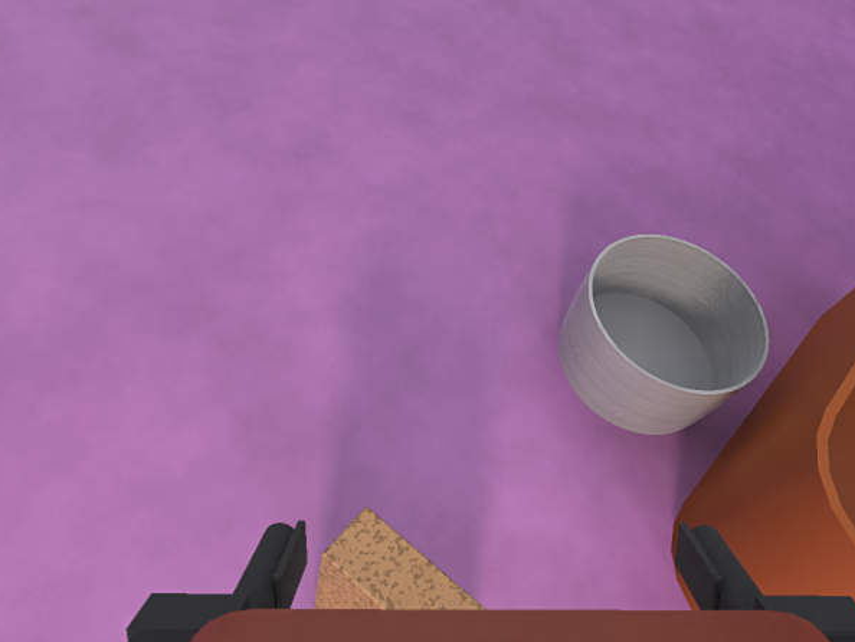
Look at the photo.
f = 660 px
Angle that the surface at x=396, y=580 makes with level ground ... 0°
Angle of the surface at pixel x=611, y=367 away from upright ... 1°
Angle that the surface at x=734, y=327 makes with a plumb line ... 2°
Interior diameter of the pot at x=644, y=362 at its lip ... 12.1 cm
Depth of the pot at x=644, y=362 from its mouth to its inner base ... 6.3 cm
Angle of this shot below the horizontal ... 55°
